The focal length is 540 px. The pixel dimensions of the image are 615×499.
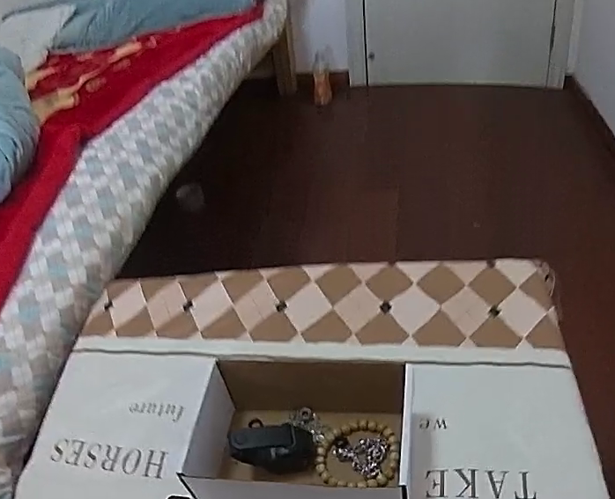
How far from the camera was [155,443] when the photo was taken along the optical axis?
1.641 feet

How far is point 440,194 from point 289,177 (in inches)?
19.42

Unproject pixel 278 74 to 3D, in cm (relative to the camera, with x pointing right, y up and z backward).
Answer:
(-15.0, 76.3, -229.1)

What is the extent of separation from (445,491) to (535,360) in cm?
17.7

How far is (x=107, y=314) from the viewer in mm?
668

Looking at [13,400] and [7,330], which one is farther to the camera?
[7,330]

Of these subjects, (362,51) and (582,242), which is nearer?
(582,242)

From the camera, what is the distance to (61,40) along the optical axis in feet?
6.329

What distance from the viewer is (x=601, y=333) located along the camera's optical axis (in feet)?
3.522

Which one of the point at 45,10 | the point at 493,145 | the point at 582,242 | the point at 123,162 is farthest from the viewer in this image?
the point at 45,10

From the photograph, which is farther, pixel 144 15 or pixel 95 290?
pixel 144 15

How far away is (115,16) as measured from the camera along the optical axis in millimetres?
1871

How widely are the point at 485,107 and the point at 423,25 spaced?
450 mm

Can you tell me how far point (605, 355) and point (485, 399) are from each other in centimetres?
72.7

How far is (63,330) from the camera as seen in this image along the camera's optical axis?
70.0cm

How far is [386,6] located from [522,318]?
6.209ft

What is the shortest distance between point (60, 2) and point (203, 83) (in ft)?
4.618

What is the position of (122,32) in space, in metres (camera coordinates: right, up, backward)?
(-0.710, 0.810, -1.817)

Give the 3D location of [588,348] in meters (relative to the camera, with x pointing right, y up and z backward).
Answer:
(0.604, -0.206, -1.050)

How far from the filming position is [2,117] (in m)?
0.868

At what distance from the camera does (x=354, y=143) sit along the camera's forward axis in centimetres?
189.1

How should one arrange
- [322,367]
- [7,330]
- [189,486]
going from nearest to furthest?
[189,486], [322,367], [7,330]

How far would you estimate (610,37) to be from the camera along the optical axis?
1.613m
